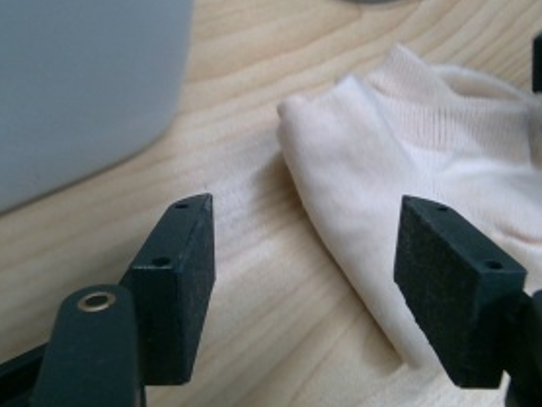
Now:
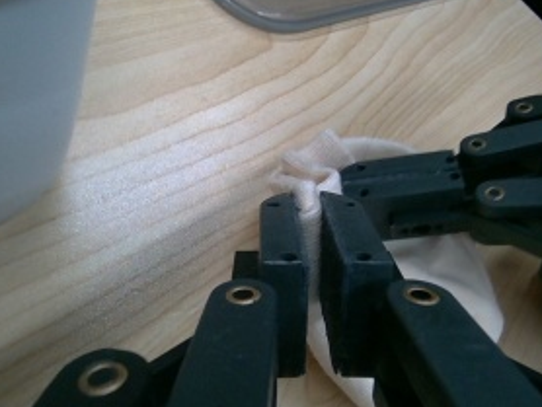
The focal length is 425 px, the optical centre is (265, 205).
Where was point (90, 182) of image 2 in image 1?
[198, 130]
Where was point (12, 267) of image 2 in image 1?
[137, 194]
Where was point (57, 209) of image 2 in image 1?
[171, 151]
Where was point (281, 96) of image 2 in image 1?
[372, 58]
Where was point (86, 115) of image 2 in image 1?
[195, 78]
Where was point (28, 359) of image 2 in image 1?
hidden
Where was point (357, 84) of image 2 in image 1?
[453, 46]
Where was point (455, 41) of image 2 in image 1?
out of view
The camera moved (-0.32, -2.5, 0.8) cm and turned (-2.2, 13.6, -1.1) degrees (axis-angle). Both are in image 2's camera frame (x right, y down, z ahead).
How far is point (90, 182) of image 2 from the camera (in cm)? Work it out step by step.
In image 1: (198, 130)
Lens distortion: small
Without the rotation = (198, 130) rotated by (2.2, -13.6, 1.1) degrees = (89, 105)
Disparity in y = 105 - 182 = -77 px
Pixels from centre = 105 - 205 = -100 px
Depth = (focal length · move down - pixels from centre · move ahead) / disparity = (425 · (-2.5) - (-100) · 0.8) / (-77) = (-1062.5 - (-80)) / (-77) = -982.5 / (-77) = 12.8 cm
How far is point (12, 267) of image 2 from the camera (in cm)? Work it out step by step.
In image 1: (137, 194)
Lens distortion: small
Without the rotation = (137, 194) rotated by (2.2, -13.6, 1.1) degrees = (16, 172)
Disparity in y = 172 - 267 = -95 px
Pixels from centre = 172 - 205 = -33 px
Depth = (focal length · move down - pixels from centre · move ahead) / disparity = (425 · (-2.5) - (-33) · 0.8) / (-95) = (-1062.5 - (-26.4)) / (-95) = -1036.1 / (-95) = 10.9 cm
